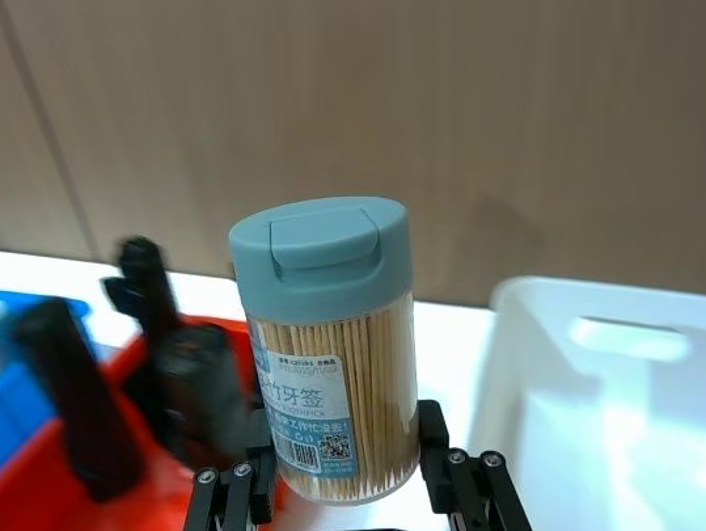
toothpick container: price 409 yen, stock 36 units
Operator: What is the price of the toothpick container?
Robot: 409 yen
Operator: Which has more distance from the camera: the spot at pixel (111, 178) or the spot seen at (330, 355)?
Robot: The spot at pixel (111, 178).
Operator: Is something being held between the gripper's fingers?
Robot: Yes, the gripper is holding a clear container full of toothpicks.
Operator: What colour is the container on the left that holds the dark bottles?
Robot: Red
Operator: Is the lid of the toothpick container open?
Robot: No
